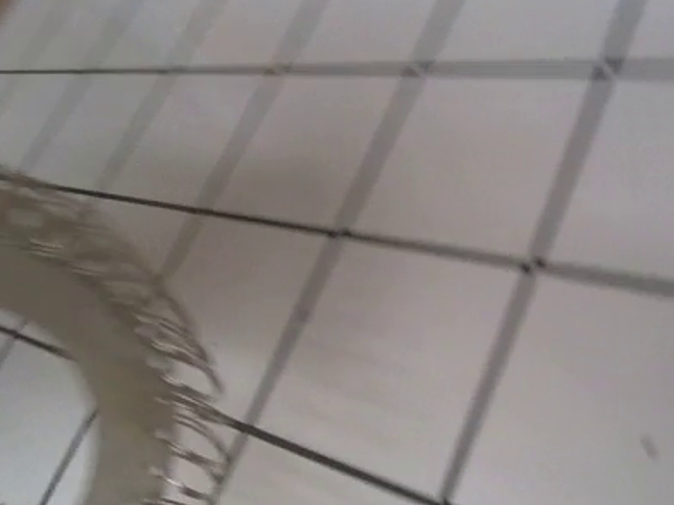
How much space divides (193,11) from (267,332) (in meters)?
0.292

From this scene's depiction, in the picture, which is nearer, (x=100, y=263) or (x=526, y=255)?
(x=100, y=263)

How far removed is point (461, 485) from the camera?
0.771 ft

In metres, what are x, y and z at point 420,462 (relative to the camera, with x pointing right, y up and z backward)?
(0.031, -0.079, -0.247)

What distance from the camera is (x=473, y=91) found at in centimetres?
33.2

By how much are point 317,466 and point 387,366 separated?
4.9 centimetres

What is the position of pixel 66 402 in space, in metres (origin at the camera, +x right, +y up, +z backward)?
(-0.143, -0.080, -0.367)

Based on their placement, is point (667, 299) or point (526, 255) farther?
point (526, 255)

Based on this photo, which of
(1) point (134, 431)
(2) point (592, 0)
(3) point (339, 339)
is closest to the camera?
(1) point (134, 431)

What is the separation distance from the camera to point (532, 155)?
29.5 cm

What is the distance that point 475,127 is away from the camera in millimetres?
319

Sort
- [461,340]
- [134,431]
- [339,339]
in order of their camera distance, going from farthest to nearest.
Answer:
1. [339,339]
2. [461,340]
3. [134,431]

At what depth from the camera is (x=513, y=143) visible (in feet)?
0.997

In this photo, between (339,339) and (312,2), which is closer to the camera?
(339,339)

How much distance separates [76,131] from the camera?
50.9 cm

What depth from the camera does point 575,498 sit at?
0.697 feet

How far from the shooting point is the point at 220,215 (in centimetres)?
38.2

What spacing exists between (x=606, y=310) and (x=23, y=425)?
0.308 m

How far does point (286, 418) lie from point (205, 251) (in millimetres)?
119

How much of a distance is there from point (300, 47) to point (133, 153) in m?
0.129

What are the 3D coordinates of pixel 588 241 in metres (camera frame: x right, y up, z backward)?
(0.099, 0.004, -0.259)

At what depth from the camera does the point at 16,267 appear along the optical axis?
0.200 meters

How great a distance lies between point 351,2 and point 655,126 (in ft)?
0.703
